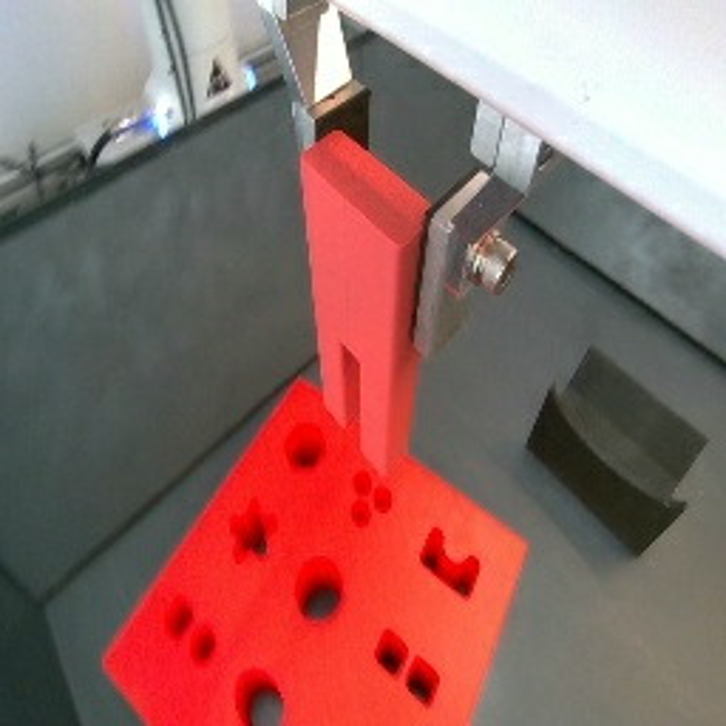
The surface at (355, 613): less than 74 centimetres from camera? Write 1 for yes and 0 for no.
1
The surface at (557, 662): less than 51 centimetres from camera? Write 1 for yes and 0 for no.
1
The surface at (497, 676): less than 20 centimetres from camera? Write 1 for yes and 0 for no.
0
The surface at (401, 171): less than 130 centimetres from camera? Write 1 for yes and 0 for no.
1
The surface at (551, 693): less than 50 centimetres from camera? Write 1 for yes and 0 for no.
1
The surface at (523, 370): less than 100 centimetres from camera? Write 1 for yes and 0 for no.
1
